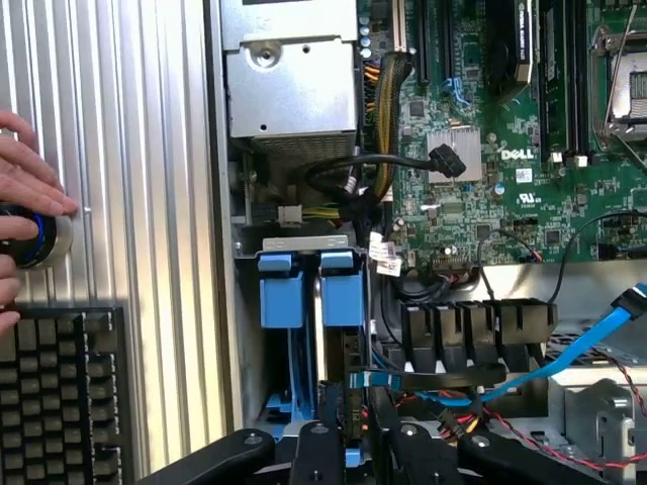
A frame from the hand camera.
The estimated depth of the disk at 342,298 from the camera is eight inches.
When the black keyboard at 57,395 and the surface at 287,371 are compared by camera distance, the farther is the black keyboard at 57,395.
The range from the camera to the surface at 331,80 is eight inches.
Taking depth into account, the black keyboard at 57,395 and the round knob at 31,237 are six inches apart.
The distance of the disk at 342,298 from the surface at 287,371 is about three inches.
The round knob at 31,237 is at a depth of thirteen inches.
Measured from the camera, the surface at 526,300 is eleven inches away.
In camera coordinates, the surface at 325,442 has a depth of four inches.
